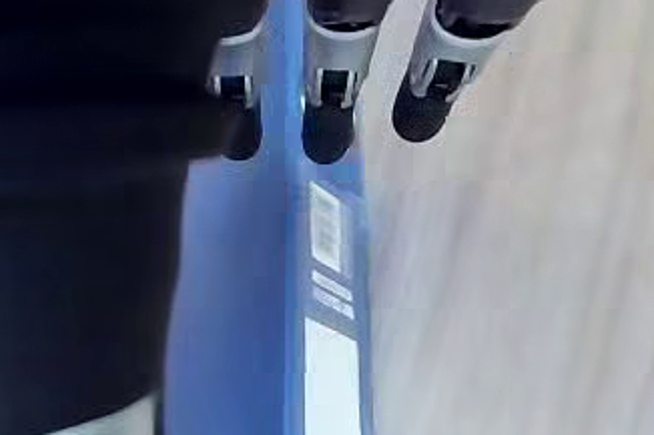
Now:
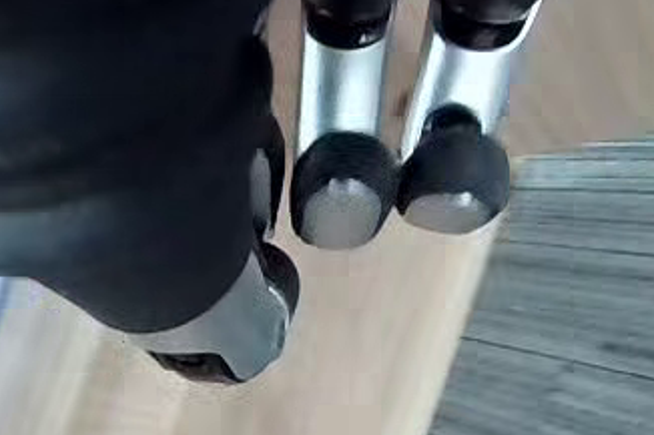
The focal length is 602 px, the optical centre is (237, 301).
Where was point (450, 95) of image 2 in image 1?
moved
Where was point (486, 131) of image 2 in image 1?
moved
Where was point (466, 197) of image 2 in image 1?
moved
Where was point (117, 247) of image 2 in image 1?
on the gripper
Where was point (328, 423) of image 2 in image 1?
out of view
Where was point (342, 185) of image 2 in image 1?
moved
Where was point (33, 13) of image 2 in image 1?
on the gripper
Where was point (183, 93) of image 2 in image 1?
on the gripper
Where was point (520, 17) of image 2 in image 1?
on the gripper
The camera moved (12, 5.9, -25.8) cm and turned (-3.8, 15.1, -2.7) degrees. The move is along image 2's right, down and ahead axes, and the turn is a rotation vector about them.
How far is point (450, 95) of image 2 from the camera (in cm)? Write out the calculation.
In image 1: it moved, so can't triangulate
Depth by eye ≈ 12.5 cm
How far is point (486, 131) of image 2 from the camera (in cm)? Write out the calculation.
In image 1: it moved, so can't triangulate
Depth by eye ≈ 13.1 cm
